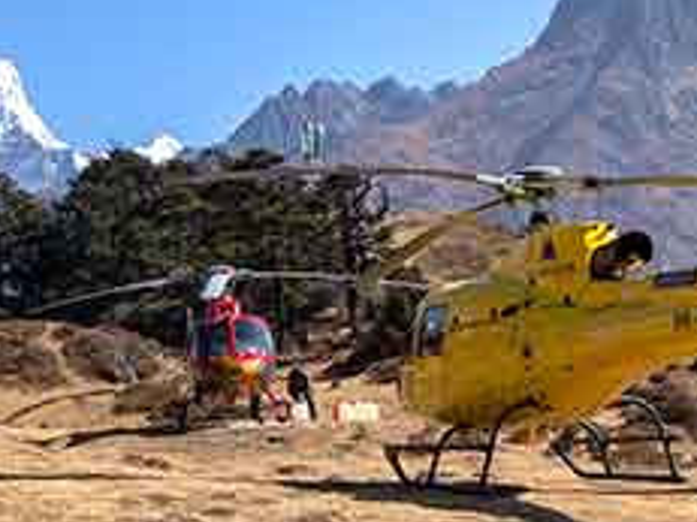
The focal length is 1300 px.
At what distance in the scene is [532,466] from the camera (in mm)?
26955

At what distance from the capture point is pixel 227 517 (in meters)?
17.7

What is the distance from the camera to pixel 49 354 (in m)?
47.9

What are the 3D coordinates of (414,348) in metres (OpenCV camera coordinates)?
(1.16, 1.54, 23.31)

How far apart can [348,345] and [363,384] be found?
16831mm

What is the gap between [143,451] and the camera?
1157 inches

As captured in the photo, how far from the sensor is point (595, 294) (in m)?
19.6

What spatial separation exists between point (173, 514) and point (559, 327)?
638 centimetres

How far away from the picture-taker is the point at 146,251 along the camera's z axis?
75.4m

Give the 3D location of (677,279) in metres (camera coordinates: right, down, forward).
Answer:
(4.58, 0.24, 18.54)

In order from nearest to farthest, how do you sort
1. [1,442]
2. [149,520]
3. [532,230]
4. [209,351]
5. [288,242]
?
1. [149,520]
2. [532,230]
3. [1,442]
4. [209,351]
5. [288,242]

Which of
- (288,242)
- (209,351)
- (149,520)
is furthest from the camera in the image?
(288,242)

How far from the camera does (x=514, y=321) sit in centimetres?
2059

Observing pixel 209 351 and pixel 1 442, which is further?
pixel 209 351

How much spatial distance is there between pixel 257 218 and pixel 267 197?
99.6 inches

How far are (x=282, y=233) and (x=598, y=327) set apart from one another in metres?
54.4

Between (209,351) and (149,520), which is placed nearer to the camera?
(149,520)

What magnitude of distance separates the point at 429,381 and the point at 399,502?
10.6 ft

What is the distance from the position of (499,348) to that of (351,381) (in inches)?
1112

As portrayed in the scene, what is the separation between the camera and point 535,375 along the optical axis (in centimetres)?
2016

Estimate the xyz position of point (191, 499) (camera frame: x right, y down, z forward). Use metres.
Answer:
(-2.30, 3.47, 19.06)

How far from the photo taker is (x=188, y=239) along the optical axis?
7855 centimetres
